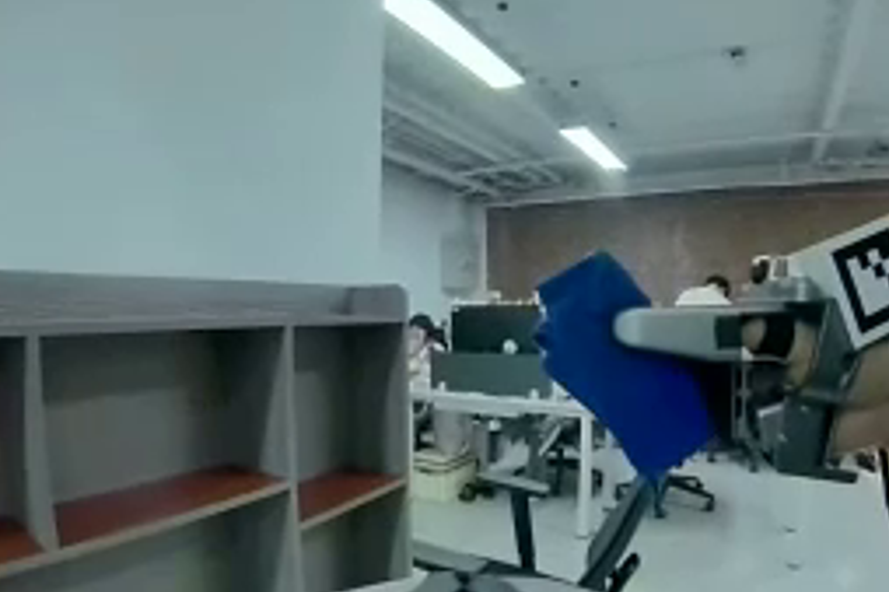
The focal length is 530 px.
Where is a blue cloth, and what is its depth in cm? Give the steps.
Pixel: (645, 397)
Edge pixels: (562, 275), (676, 464)
Size in pixels = √((676 − 562)² + (464 − 275)²) = 221 px
True size ≈ 14.1 cm
Depth = focal length × true size ÷ size in pixels = 530 × 14.1 ÷ 221 = 33.8 cm
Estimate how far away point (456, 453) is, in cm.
369.6
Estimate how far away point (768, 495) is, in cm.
321.3
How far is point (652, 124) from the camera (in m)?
4.237
